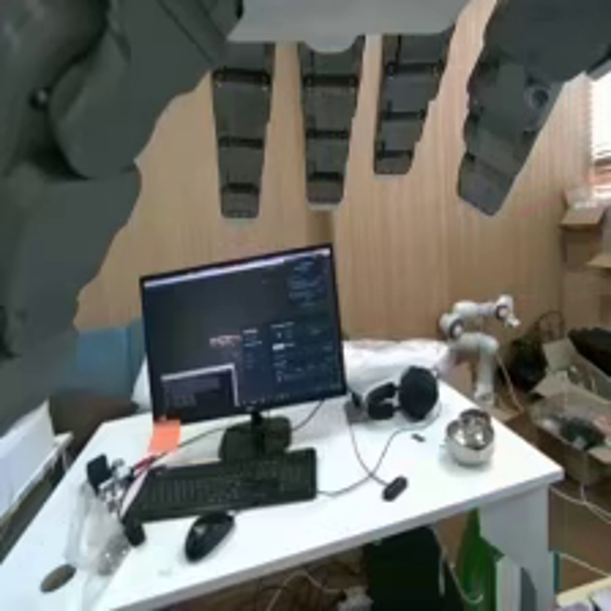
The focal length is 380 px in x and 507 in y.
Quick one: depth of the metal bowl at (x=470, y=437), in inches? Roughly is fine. 34 in.
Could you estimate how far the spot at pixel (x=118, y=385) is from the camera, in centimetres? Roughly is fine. 214 cm.
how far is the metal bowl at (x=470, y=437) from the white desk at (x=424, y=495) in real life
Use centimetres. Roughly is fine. 16 cm.
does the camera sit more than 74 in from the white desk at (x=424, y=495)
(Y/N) N.
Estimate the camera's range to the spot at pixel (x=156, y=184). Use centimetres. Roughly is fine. 247 cm.
